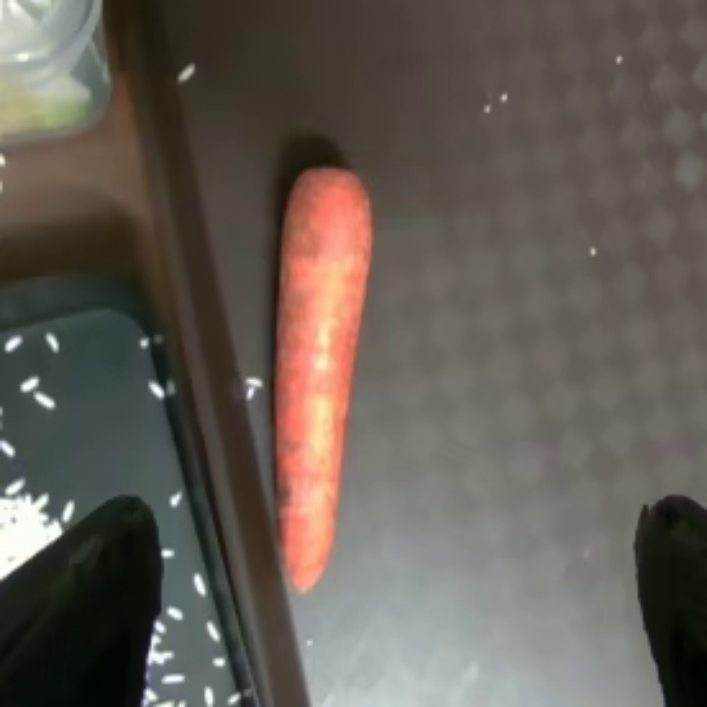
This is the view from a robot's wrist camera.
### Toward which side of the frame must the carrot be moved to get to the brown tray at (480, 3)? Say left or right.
right

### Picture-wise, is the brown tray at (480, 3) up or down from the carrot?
up

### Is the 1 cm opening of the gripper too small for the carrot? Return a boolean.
true

